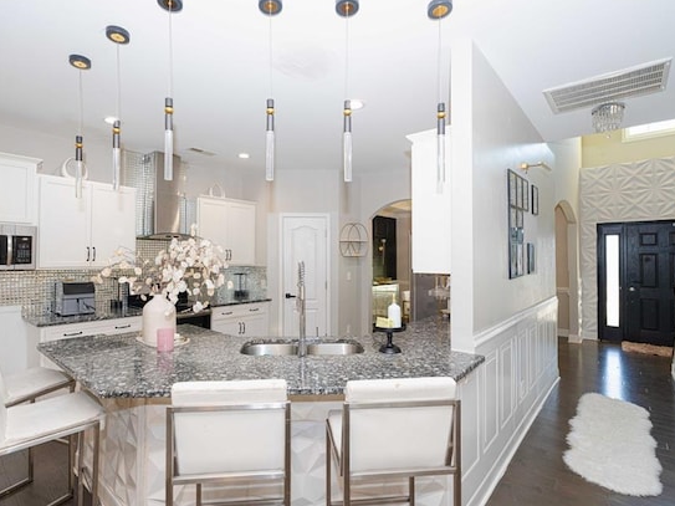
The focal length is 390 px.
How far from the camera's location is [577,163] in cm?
720

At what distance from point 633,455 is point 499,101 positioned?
277 centimetres

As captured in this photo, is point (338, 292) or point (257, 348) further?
point (338, 292)

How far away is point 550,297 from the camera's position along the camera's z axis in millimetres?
4519

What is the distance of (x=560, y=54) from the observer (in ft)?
8.27

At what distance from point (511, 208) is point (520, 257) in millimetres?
469

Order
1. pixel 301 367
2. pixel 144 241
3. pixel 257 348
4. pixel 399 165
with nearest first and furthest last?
pixel 301 367 < pixel 257 348 < pixel 144 241 < pixel 399 165

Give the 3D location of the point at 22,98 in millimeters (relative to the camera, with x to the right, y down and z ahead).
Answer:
(-2569, -1258, 2996)

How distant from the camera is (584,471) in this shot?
2751 millimetres

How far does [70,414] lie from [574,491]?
2.95 meters

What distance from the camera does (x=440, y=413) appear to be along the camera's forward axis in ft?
4.91

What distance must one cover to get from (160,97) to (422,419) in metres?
3.05

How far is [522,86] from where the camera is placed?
2.97 meters

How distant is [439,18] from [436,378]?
183cm

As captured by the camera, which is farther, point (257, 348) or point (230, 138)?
point (230, 138)

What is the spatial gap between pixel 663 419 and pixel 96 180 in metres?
6.09

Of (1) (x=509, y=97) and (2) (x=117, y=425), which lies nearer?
(2) (x=117, y=425)

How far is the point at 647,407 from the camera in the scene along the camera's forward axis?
156 inches

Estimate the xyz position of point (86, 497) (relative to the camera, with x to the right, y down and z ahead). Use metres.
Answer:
(-1.49, 1.45, 2.19)

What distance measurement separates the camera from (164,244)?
4.85 m

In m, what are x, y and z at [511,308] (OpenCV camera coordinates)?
(1.33, 0.43, 3.07)

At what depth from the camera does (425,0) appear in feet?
6.48

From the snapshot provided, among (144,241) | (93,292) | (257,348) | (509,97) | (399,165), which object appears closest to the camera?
(257,348)
